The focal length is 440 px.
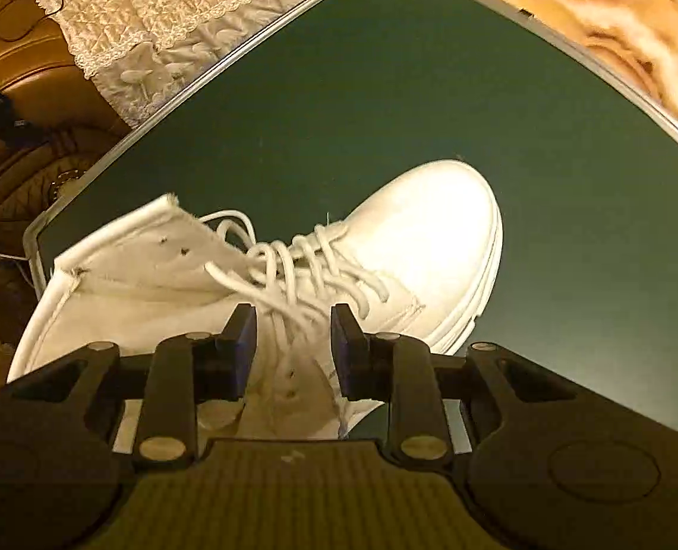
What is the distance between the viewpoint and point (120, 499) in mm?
47

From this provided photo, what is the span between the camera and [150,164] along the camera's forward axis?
43.9 cm

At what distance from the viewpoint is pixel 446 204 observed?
10.99 inches

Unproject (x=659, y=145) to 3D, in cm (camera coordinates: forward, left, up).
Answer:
(30.8, -29.4, 10.3)

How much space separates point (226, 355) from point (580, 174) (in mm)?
336

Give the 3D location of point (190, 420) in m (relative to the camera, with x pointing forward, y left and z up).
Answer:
(0.064, 0.022, -0.023)

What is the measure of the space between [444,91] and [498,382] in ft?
1.186

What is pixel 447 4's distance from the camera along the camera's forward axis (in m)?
0.410

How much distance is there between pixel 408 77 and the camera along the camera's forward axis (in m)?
0.391

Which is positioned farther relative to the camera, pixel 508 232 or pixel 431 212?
pixel 508 232

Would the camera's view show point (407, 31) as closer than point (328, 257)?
No

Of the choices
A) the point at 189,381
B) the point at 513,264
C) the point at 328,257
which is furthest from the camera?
the point at 513,264

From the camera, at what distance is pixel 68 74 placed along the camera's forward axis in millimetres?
600

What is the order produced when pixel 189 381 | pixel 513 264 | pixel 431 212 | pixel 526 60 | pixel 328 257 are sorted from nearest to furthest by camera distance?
pixel 189 381, pixel 328 257, pixel 431 212, pixel 513 264, pixel 526 60

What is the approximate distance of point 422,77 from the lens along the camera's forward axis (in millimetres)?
388

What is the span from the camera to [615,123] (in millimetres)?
325

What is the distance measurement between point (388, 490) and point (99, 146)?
2.975 ft

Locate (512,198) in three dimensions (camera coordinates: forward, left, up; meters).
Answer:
(0.332, -0.140, 0.058)

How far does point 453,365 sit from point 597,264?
0.272 m

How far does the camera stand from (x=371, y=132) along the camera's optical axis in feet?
1.254

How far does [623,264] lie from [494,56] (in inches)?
9.12

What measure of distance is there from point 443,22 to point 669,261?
324 millimetres

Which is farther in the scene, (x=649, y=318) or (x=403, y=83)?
(x=403, y=83)
